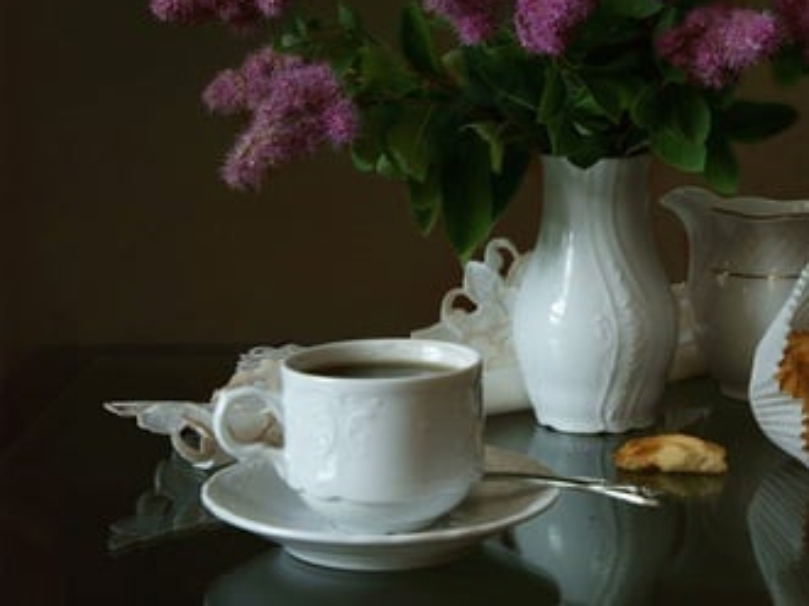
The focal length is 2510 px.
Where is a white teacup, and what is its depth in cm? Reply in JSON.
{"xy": [372, 431], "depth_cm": 98.2}
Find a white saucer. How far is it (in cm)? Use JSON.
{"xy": [362, 551], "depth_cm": 97.8}
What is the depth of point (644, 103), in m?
1.128
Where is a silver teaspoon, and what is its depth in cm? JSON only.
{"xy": [587, 487], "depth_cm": 107.0}
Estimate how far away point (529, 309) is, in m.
1.197
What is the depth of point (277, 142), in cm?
107.9
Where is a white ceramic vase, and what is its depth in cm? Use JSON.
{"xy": [595, 301], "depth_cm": 117.8}
